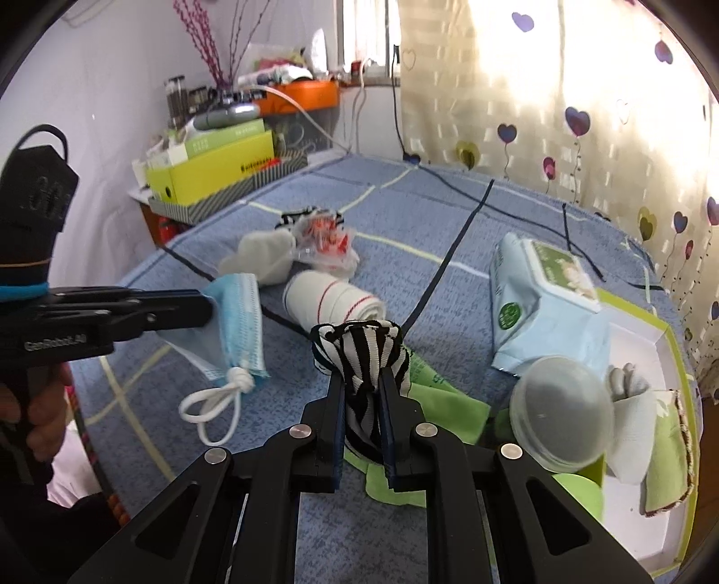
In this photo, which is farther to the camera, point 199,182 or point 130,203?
point 130,203

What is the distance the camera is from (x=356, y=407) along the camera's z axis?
0.106 meters

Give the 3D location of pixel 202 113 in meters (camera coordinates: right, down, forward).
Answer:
(-0.342, -0.420, 0.423)

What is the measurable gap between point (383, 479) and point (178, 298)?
0.512 feet

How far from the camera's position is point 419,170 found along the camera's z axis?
1.750 ft

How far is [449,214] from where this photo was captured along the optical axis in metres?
0.378

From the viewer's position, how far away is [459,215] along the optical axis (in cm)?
37.5

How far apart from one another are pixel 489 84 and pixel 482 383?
0.565 metres

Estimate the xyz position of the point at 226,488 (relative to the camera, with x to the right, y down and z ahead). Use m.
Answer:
(-0.035, 0.048, 0.055)

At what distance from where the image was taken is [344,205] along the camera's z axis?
39.6 centimetres

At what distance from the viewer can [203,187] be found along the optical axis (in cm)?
44.7

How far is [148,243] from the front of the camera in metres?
0.882

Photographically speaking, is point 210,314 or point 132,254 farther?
point 132,254

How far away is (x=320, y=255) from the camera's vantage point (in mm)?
239

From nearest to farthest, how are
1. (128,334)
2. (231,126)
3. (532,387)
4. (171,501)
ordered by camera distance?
(171,501) < (128,334) < (532,387) < (231,126)

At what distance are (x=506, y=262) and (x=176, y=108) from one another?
1145mm

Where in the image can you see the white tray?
(647, 342)

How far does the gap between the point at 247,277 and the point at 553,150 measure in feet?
2.032
